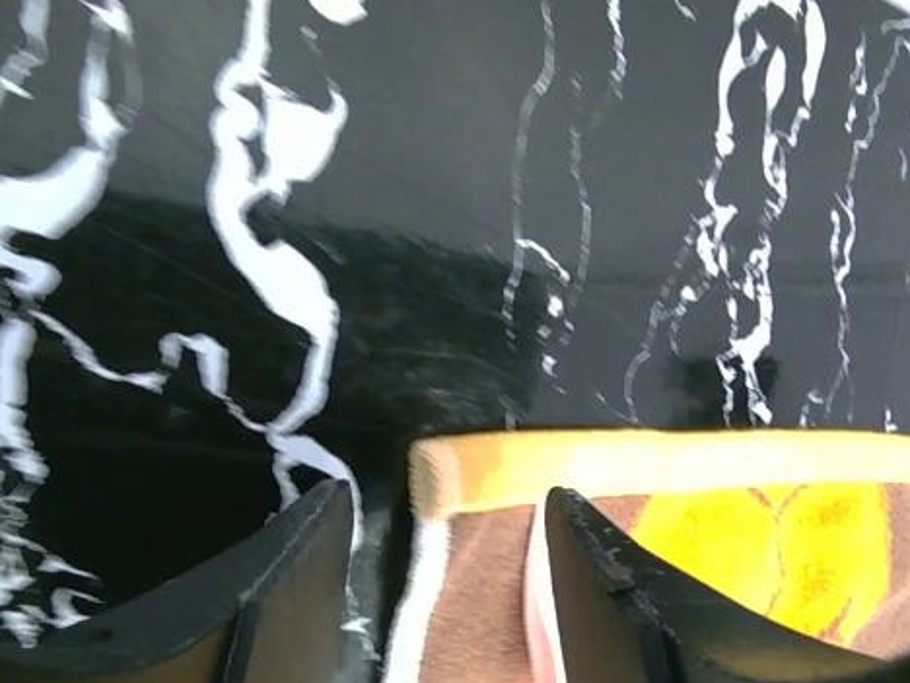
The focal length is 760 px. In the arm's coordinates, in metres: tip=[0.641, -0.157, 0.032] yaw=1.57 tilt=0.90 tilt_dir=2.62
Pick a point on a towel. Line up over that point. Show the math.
Towel: pixel (829, 530)
Where the gripper would land: (411, 487)
Error right in the picture ≈ 0.152 m
Error up in the picture ≈ -0.031 m
Picture right, in the arm's axes = (cos(yaw), sin(yaw)) = (cos(1.57), sin(1.57)) = (0.001, 1.000)
Picture up, in the arm's axes = (-sin(yaw), cos(yaw)) = (-1.000, 0.001)
Move = error right · picture right + error up · picture up = 0.152 · (0.001, 1.000) + (-0.031) · (-1.000, 0.001) = (0.031, 0.152) m
New position = tip + move = (0.641, -0.157) + (0.031, 0.152) = (0.672, -0.005) m
Length of the move = √(0.031² + 0.152²) = 0.155 m
Lined up before moving (within 0.02 m)? 0.155 ≥ 0.02, so no
